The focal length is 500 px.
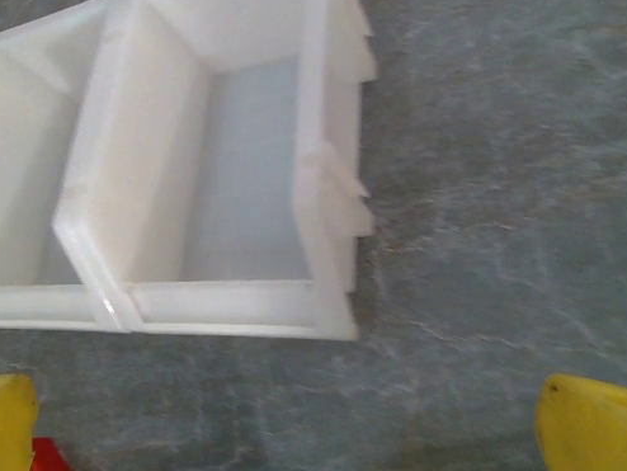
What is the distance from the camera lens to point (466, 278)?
222mm

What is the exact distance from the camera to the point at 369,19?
0.289 m

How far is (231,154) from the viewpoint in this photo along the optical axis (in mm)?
293

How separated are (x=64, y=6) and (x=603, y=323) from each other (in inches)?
19.03

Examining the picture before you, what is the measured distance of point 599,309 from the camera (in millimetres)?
199

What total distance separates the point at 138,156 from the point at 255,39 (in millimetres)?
100

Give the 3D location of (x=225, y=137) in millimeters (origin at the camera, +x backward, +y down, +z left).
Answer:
(-298, -60, 54)

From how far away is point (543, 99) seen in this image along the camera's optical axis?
0.234 meters

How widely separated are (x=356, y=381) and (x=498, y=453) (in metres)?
0.062

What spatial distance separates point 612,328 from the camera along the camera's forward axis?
0.196 metres

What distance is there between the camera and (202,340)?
26.4cm

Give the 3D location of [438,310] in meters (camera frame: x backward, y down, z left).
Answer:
(-0.222, 0.033, -0.054)

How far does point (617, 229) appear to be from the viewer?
0.673ft

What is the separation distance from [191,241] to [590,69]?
8.65 inches

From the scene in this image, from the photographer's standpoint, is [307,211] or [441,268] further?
[441,268]

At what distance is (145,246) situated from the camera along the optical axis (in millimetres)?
250

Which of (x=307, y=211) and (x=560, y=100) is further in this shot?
(x=560, y=100)

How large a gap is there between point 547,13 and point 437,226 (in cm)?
12.2

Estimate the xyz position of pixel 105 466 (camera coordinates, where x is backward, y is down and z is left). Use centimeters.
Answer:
(-26.3, 12.3, 11.1)

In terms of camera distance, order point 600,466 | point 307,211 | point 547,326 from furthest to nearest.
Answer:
point 547,326 > point 307,211 > point 600,466

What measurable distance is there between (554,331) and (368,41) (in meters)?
0.182

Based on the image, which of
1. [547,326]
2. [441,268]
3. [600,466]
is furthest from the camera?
[441,268]

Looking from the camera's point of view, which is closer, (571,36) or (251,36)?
(571,36)
